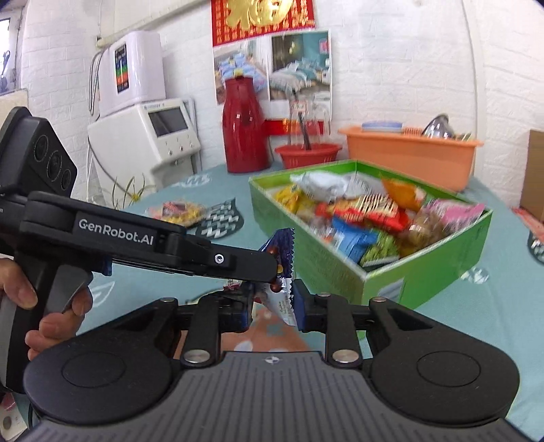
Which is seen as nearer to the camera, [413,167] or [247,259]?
[247,259]

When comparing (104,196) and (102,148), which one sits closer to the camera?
(102,148)

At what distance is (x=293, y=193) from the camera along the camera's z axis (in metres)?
0.357

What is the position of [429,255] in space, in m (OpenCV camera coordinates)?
(0.121, 0.026, 0.170)

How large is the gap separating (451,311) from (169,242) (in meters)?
0.238

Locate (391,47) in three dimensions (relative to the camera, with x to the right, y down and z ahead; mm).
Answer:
(331, -491, 531)

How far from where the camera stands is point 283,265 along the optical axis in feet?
0.476

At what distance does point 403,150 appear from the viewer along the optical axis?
16.85 inches

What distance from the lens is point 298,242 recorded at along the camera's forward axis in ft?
0.798

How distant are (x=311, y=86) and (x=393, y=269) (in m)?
0.653

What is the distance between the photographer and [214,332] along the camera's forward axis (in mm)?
67

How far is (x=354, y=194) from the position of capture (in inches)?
11.05

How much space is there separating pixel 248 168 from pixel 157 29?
0.766 m

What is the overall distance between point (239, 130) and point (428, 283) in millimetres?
632

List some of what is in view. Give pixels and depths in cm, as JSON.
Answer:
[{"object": "dark leaf-shaped mat", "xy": [221, 219], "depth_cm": 42.8}, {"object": "red thermos", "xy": [247, 129], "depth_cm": 68.5}, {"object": "red basin", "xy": [306, 155], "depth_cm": 60.0}, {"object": "green box", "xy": [333, 269], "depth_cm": 18.7}, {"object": "orange tub", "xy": [411, 156], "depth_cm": 42.7}]

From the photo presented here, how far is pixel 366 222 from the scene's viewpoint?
24.3 centimetres

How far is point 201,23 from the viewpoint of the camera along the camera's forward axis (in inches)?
26.98

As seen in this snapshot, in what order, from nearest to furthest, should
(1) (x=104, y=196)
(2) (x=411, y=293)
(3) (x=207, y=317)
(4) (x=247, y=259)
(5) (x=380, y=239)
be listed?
1. (3) (x=207, y=317)
2. (4) (x=247, y=259)
3. (2) (x=411, y=293)
4. (5) (x=380, y=239)
5. (1) (x=104, y=196)
